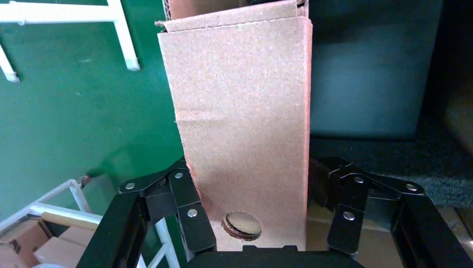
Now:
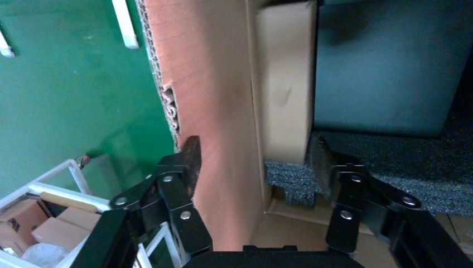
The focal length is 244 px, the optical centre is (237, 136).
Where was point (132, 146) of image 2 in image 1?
[132, 163]
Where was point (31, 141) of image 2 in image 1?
[31, 163]
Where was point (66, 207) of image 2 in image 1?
[67, 226]
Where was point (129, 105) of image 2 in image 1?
[130, 123]
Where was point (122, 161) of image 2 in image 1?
[123, 179]
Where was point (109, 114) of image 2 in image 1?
[110, 133]
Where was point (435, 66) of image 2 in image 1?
[403, 80]
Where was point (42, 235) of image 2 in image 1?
[44, 255]
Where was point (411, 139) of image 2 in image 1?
[390, 143]
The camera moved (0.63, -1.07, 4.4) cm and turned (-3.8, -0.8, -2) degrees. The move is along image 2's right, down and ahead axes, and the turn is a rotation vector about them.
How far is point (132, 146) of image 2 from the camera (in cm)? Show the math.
Match in image 1: (132, 163)
Lens distortion: small
With the camera's turn undone = (132, 163) rotated by (3.8, 0.8, 2) degrees = (136, 143)
Disparity in x = 136 − 132 = 4 px, too small to triangulate
Estimated depth ≈ 147.1 cm
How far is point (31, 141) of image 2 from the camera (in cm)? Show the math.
Match in image 1: (31, 163)
Lens distortion: small
With the camera's turn undone = (31, 163) rotated by (3.8, 0.8, 2) degrees = (37, 139)
Disparity in x = 37 − 31 = 6 px, too small to triangulate
Estimated depth ≈ 182.7 cm
